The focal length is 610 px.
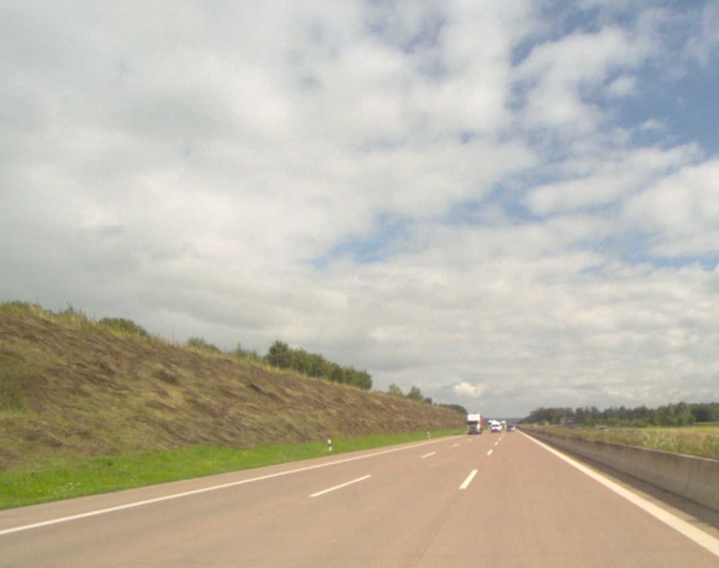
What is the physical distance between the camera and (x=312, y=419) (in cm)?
5894

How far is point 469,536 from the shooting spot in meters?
8.46

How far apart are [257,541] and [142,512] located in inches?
232

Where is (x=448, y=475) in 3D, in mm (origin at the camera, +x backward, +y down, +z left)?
(-19055, 6135, -2889)

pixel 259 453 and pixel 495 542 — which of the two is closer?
pixel 495 542

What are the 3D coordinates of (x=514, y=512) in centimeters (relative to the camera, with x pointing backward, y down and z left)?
(-1047, 415, -284)

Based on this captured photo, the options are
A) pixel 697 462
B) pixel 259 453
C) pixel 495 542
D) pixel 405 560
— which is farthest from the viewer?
pixel 259 453

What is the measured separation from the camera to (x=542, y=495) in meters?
12.5

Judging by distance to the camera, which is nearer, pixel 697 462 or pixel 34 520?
pixel 697 462

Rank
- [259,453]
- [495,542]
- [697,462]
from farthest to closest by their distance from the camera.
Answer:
[259,453] > [697,462] > [495,542]

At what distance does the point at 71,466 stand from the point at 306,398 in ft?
147

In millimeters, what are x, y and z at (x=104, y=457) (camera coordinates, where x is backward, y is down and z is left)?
(-26152, 7048, 9769)

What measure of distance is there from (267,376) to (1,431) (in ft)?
142

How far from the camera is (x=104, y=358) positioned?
136ft

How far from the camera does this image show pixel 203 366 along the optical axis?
54643mm

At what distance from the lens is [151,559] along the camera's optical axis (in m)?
8.58

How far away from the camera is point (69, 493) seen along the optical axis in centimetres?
2063

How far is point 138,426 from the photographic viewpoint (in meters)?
32.2

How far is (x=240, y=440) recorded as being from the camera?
130ft

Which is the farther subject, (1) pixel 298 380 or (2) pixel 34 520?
(1) pixel 298 380

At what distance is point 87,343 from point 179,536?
34735 mm

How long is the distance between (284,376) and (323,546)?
67399mm

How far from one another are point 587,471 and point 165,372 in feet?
109
